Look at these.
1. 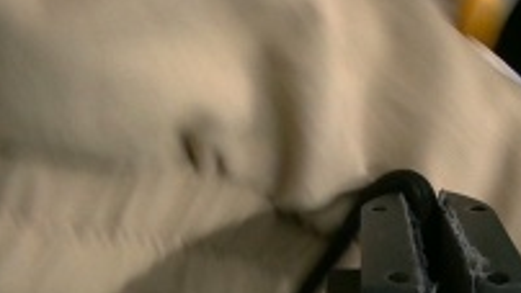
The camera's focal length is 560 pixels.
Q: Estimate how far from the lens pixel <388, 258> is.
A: 0.085 m
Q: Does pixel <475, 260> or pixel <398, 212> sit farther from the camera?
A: pixel <398, 212>
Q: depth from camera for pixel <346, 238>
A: 0.127 m
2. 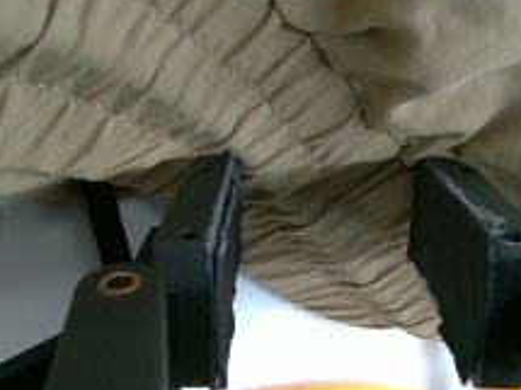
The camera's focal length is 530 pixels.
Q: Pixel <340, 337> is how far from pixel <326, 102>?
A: 0.081 m
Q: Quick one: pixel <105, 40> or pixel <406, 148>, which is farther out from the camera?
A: pixel <406, 148>
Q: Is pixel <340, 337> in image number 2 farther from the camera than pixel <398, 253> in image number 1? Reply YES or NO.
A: YES
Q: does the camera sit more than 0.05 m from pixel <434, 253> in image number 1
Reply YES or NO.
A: YES
